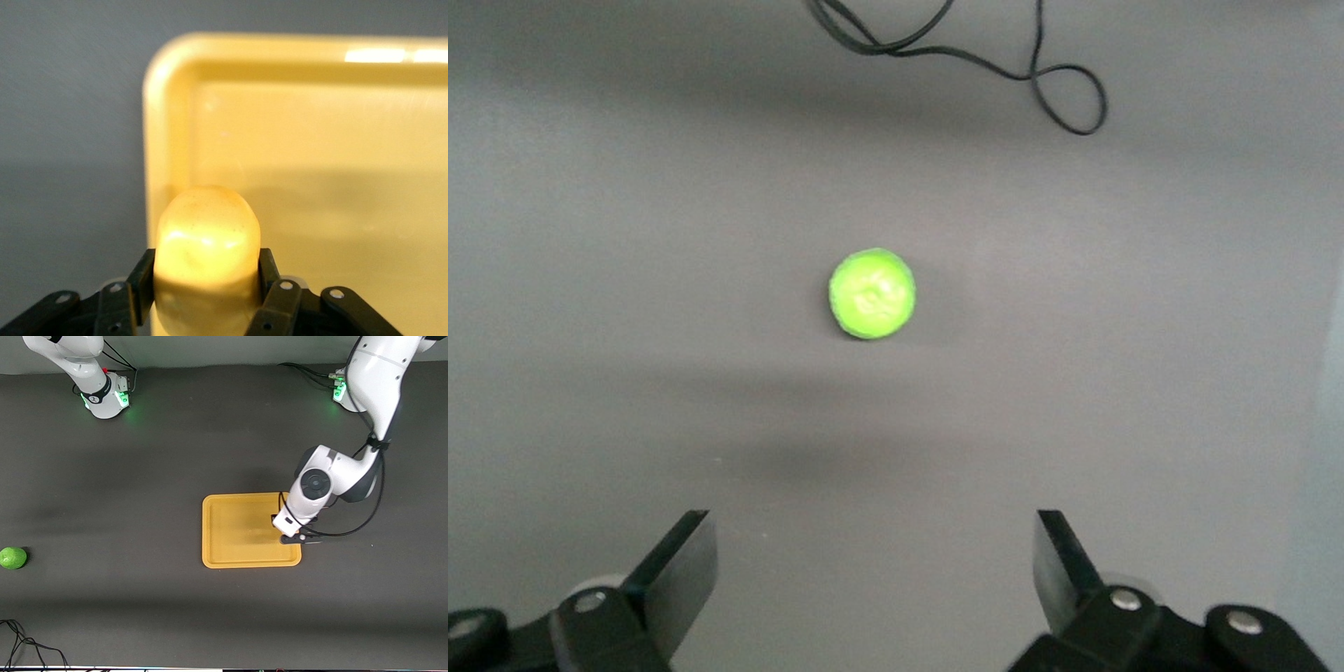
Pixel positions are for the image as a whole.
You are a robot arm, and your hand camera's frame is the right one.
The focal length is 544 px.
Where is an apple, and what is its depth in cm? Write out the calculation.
Pixel: (873, 293)
Opposite edges: (853, 253), (893, 334)
Size in pixels = √((893 − 853)² + (334 − 253)²) = 90 px
Real size ≈ 7.1 cm
Distance from the camera = focal length × real size / size in pixels = 544 × 7.1 / 90 = 42.9 cm
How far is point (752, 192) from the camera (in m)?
0.471
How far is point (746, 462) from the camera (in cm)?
50.9
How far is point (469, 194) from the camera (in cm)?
46.3
